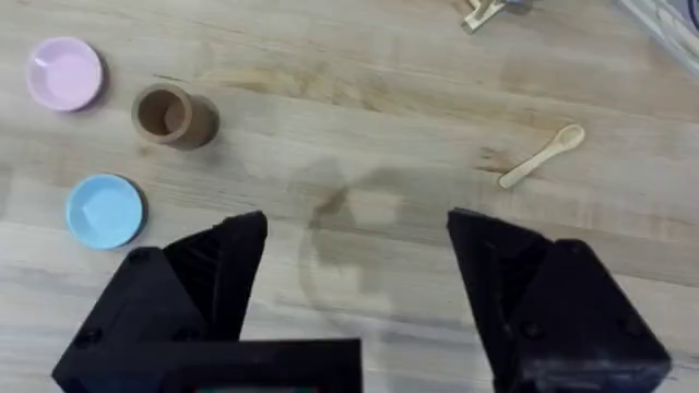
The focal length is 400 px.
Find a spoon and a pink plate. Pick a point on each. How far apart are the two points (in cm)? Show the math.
Spoon: at (542, 156), depth ≈ 44.3 cm
Pink plate: at (64, 73), depth ≈ 42.9 cm
Difference in the image plane ≈ 52.7 cm
Depth difference = 44.3 − 42.9 = 1.4 cm
Distance = √(difference in the image plane² + depth difference²) = √(52.7² + 1.4²) = 52.7 cm
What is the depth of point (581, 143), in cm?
44.7
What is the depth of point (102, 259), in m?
0.43
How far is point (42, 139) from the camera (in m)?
0.43
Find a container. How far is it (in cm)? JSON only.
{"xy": [173, 118], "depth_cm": 42.2}
